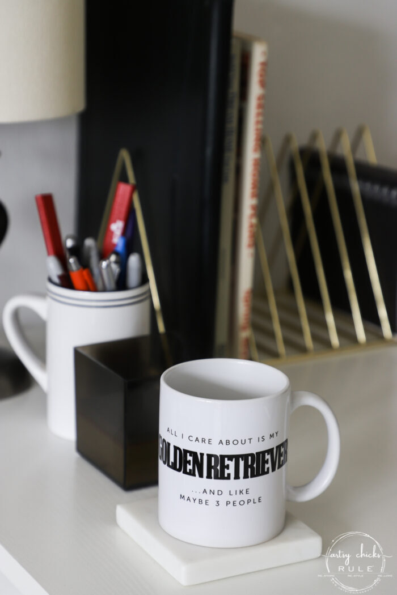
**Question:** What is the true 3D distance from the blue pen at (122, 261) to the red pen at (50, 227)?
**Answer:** 6.1 centimetres

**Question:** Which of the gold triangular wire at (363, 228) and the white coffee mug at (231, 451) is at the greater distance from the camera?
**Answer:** the gold triangular wire

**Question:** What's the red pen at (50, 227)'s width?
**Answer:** 1.3 centimetres

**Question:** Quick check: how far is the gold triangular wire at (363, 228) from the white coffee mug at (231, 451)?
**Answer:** 50.1 centimetres

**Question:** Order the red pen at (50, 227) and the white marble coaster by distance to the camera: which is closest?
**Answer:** the white marble coaster

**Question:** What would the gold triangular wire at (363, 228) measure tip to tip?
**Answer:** 21.6 centimetres

